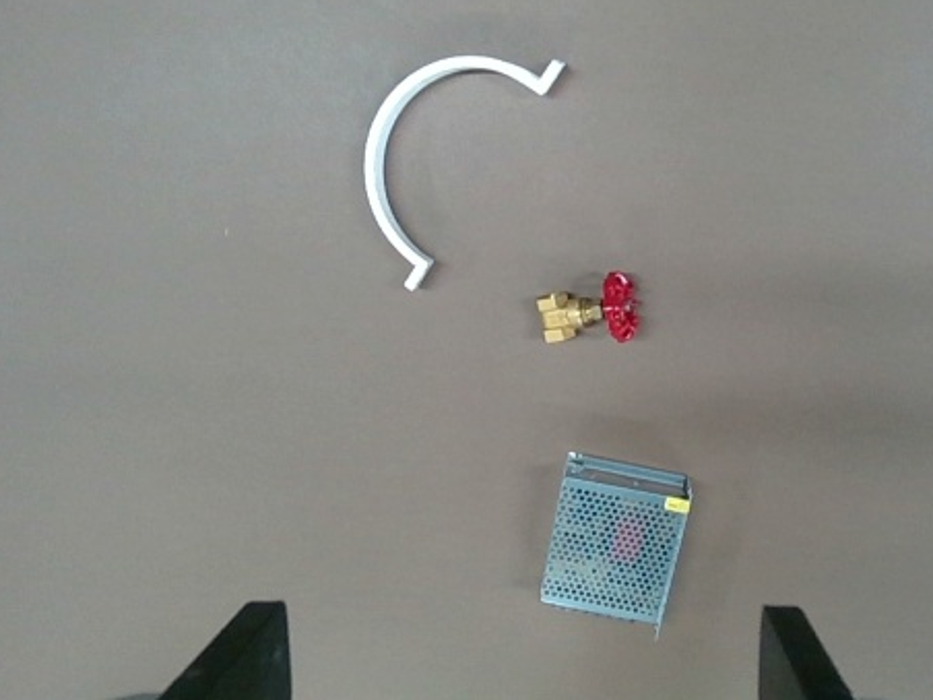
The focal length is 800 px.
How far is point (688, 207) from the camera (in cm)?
60.1
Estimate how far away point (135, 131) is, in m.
0.611
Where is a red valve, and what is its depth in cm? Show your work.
Pixel: (620, 302)
Endpoints: (612, 273), (629, 340)
Span in the image = √((629 - 612)² + (340 - 273)²) = 69 px
Real span ≈ 5.0 cm
Distance from the camera = focal length × real span / span in the image = 800 × 5.0 / 69 = 58.0 cm
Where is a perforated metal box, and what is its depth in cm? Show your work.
Pixel: (620, 523)
Endpoints: (597, 611), (633, 465)
Span in the image = √((633 - 597)² + (611 - 465)²) = 150 px
Real span ≈ 12.2 cm
Distance from the camera = focal length × real span / span in the image = 800 × 12.2 / 150 = 65.1 cm
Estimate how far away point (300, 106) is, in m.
0.600
